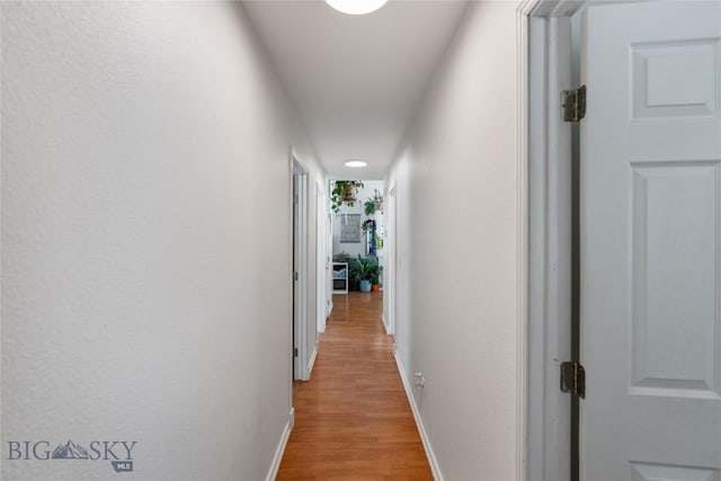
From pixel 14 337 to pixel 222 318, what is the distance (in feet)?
2.56

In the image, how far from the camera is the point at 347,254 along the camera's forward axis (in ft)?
30.6

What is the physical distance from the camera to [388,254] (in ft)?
17.1

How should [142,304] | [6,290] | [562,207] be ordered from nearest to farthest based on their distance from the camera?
1. [6,290]
2. [142,304]
3. [562,207]

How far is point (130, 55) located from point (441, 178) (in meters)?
1.58

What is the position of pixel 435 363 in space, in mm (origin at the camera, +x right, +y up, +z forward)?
(459, -752, 2072)

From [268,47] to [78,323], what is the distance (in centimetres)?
170

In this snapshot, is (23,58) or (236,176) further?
(236,176)

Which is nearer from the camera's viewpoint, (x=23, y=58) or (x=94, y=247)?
(x=23, y=58)

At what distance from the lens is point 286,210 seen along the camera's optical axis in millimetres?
2410

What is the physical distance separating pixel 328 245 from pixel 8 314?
517cm

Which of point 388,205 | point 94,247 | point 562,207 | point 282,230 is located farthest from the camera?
point 388,205

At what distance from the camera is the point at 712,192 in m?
0.86

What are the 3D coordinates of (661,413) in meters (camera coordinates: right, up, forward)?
(0.79, -0.46, 0.89)

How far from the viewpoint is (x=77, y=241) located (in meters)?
0.60

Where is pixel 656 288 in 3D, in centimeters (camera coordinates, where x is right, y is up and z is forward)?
(78, -13, 89)

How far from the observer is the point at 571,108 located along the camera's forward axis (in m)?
0.95

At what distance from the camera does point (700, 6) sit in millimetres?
872

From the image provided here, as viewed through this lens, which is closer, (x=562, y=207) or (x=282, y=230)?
(x=562, y=207)

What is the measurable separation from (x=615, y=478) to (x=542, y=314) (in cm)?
45

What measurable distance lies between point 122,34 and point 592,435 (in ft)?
4.89

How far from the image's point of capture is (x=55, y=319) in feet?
1.84

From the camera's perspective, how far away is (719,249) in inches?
33.8
